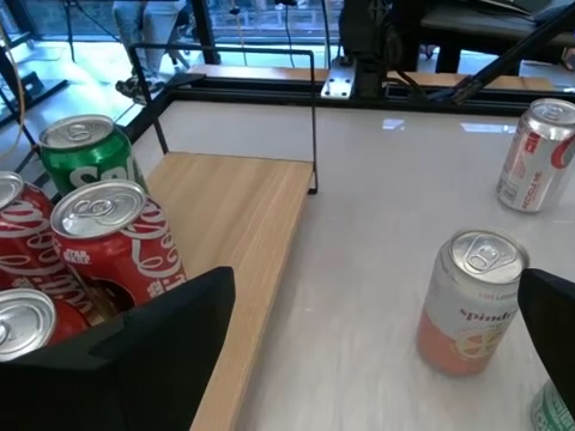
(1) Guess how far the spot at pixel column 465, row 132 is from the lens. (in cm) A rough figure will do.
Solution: 58 centimeters
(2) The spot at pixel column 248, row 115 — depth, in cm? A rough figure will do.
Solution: 67 centimeters
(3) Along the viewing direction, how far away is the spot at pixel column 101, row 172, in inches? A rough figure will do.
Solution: 12 inches
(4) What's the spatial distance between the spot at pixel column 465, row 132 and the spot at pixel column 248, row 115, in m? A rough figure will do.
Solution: 0.36 meters
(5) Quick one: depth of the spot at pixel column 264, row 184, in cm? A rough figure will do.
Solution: 45 centimeters
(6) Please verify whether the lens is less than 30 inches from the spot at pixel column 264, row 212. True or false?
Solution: true
